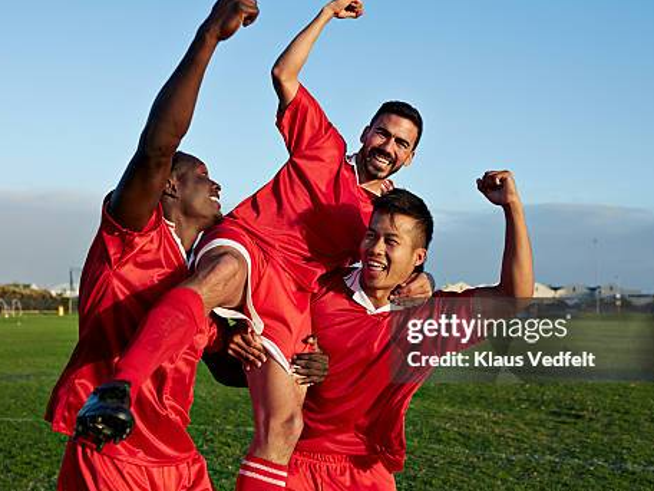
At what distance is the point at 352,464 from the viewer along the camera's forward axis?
4.71 metres

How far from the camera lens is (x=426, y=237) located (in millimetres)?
4887

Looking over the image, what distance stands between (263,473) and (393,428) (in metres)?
0.69

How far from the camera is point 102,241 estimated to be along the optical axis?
4025mm

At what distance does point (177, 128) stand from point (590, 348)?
3026 cm

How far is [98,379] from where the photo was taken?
13.4ft

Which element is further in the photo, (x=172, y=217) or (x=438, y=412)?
(x=438, y=412)

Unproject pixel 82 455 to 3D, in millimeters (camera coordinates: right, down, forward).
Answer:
(-987, 848, 3938)

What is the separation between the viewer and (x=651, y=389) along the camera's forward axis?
1946 cm

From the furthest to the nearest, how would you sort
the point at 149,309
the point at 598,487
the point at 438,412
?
the point at 438,412 > the point at 598,487 > the point at 149,309

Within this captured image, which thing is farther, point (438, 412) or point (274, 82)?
point (438, 412)

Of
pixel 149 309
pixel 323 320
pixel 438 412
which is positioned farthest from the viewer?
pixel 438 412

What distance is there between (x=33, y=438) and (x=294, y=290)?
26.6 feet

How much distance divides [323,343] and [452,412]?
34.7 ft

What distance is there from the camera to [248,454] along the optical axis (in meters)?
4.49

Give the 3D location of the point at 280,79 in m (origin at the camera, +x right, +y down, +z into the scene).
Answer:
(-0.24, -0.84, 4.99)

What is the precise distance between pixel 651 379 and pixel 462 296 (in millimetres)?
18370

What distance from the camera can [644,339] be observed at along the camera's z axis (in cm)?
3482

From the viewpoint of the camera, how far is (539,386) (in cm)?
1927

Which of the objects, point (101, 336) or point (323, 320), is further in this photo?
point (323, 320)

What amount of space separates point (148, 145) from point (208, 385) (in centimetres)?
1573

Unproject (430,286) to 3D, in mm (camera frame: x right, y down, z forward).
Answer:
(575, 226, 5429)

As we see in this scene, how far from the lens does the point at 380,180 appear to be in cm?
570
